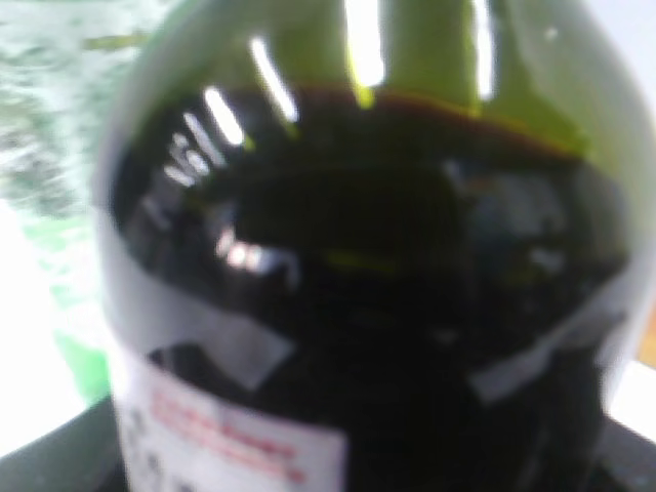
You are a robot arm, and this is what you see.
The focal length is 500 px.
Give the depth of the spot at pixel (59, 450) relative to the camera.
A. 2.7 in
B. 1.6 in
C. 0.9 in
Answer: A
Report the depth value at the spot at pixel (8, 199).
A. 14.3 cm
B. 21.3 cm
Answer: A
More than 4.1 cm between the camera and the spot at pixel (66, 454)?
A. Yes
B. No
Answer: A
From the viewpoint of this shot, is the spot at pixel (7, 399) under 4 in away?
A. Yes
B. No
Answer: B
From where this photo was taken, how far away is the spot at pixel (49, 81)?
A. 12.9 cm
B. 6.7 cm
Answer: A
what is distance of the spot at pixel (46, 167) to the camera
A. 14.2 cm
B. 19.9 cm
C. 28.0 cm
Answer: A
